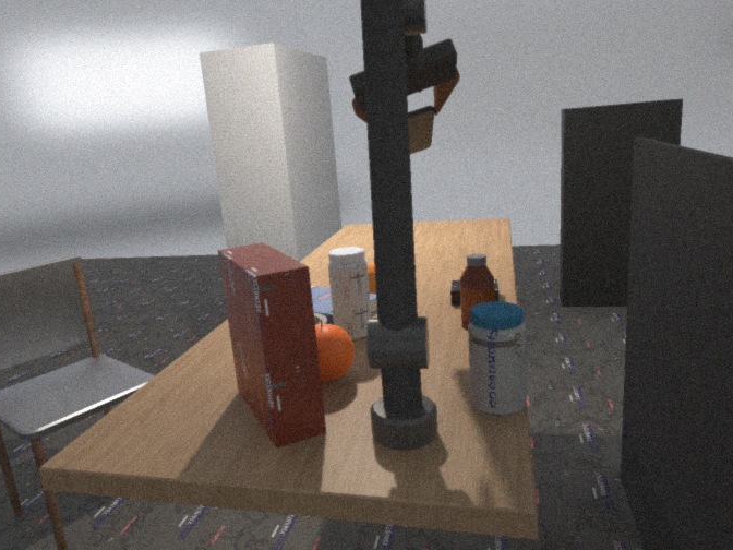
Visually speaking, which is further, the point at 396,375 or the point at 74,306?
the point at 74,306

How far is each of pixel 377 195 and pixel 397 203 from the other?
21mm

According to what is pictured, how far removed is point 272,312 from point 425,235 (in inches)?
44.00

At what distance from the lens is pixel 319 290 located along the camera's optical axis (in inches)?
44.34

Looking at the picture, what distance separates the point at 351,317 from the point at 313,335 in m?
0.28

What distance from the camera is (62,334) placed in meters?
2.04

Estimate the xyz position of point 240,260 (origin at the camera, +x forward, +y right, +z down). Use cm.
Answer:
(65.8, -14.4, -1.7)

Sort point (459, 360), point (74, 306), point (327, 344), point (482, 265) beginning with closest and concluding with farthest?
point (327, 344) < point (459, 360) < point (482, 265) < point (74, 306)

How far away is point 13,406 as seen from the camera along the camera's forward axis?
177.8 cm

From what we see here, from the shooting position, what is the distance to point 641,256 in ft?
5.35

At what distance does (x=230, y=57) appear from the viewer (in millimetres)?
2446

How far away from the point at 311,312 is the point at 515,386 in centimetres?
24.2

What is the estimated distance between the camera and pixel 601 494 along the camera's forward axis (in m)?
1.91

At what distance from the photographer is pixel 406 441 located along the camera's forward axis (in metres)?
0.60

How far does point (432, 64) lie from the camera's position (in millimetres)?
706

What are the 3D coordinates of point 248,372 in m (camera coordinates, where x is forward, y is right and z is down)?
(0.693, -0.143, 0.118)

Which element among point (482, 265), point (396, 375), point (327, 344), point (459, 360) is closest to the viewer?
point (396, 375)

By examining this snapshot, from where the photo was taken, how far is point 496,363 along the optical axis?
0.64 meters

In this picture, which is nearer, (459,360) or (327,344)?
(327,344)

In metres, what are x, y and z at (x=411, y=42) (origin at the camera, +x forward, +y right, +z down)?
(0.630, 0.049, -0.251)

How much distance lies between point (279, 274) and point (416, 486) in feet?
0.81

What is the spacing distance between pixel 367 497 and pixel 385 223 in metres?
0.26
